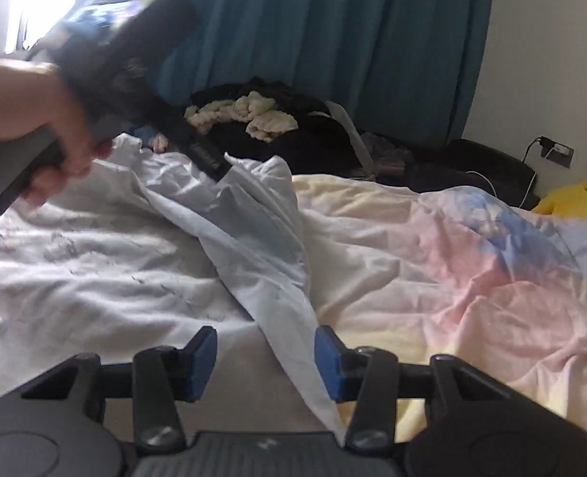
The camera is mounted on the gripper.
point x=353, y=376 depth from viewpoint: 9.0 cm
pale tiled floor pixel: No pale tiled floor in view
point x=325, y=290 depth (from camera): 30.1 cm
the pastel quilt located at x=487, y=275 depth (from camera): 38.4 cm
